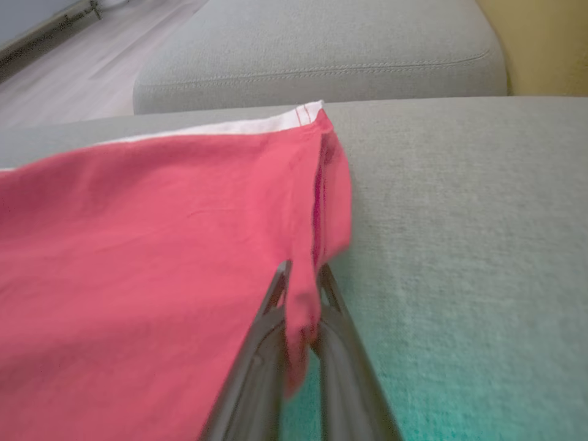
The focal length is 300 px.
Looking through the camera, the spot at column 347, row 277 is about 13 cm away.
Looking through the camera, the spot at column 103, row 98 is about 136 cm away.
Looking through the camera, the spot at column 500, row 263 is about 12 cm away.
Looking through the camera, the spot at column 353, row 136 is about 21 cm away.
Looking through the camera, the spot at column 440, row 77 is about 38 cm away.
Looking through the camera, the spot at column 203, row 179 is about 16 cm away.
